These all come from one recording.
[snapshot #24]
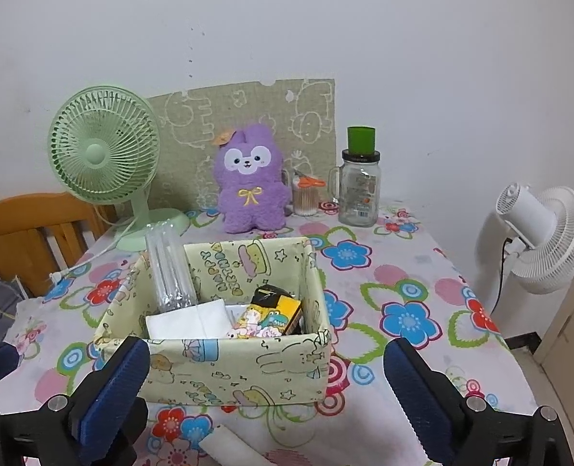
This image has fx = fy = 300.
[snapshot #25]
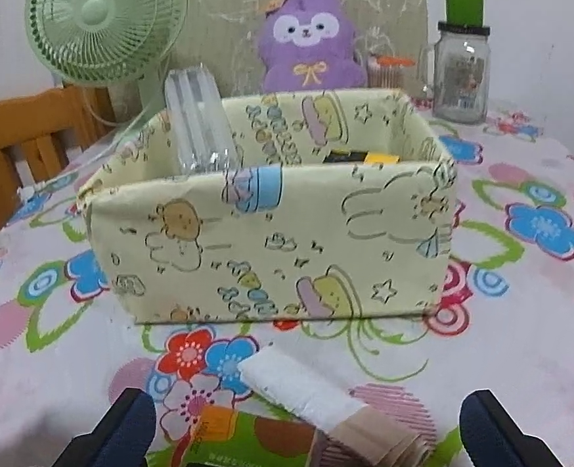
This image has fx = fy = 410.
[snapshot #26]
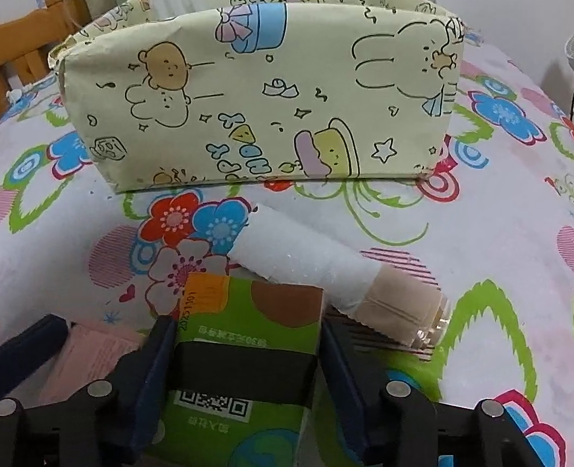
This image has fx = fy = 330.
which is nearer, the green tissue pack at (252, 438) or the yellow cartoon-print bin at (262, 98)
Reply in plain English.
The green tissue pack is closest.
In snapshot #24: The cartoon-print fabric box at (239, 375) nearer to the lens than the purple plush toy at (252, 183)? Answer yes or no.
yes
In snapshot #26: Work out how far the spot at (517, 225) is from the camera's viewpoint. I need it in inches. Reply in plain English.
6.4 in.
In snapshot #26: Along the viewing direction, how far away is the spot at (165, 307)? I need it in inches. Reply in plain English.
The camera is 5.5 in from the spot at (165, 307).
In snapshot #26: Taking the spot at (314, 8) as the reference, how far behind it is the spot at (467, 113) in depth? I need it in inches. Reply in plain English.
Around 5.1 in deeper.
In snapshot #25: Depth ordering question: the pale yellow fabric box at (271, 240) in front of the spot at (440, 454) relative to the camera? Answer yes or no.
no
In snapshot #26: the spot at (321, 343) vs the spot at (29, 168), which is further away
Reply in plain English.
It's the spot at (29, 168).
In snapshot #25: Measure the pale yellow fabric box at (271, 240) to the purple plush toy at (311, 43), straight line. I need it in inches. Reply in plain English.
Best guess: 15.9 in.
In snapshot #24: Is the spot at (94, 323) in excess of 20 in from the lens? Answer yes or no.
no
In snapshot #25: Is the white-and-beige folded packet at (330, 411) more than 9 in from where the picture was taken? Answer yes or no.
no
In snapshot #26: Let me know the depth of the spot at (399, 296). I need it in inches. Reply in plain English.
About 4.7 in from the camera.
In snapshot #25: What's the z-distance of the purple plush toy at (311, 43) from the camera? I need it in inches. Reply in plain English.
Depth: 19.9 in.
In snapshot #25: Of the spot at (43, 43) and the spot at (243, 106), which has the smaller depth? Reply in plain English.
The spot at (243, 106) is closer to the camera.
